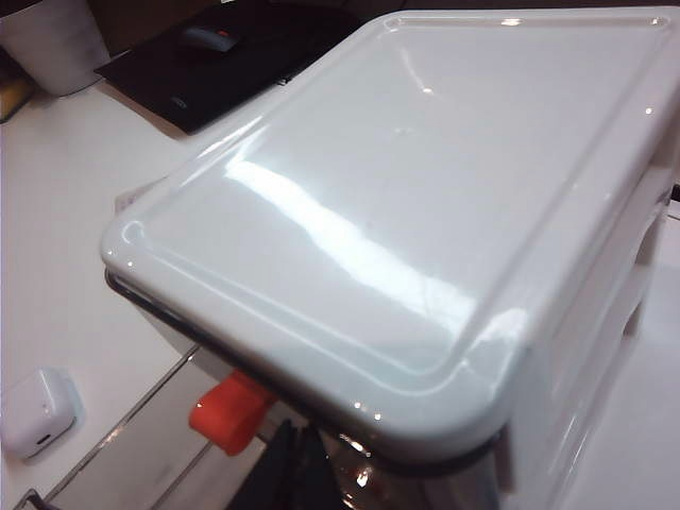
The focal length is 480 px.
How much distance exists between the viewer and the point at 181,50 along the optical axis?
2.392 ft

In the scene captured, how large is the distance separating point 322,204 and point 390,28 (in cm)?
11.6

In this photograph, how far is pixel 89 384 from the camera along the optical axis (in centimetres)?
33.0

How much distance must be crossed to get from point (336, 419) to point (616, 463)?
18.1 centimetres

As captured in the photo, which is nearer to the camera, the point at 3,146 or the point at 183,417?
the point at 183,417

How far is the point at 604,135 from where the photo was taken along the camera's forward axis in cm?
12.2

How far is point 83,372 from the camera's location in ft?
1.111

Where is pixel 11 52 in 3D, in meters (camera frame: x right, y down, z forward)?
(-0.534, -0.321, 0.768)

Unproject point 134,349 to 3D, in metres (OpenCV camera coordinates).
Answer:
(-0.149, 0.067, 0.342)

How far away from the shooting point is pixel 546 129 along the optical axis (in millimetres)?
131

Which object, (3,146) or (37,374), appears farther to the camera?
(3,146)

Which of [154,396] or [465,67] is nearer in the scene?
[465,67]

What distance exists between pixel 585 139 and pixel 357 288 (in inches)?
2.77

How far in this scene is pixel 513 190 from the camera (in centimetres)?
11.7

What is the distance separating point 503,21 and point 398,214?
4.34 inches

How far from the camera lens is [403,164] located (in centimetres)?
13.7

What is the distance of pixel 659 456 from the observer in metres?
0.210

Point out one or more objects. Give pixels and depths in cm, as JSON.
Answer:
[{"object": "top handle", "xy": [228, 408], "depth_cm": 12.0}, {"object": "white-framed drawer", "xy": [425, 213], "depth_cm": 11.9}]
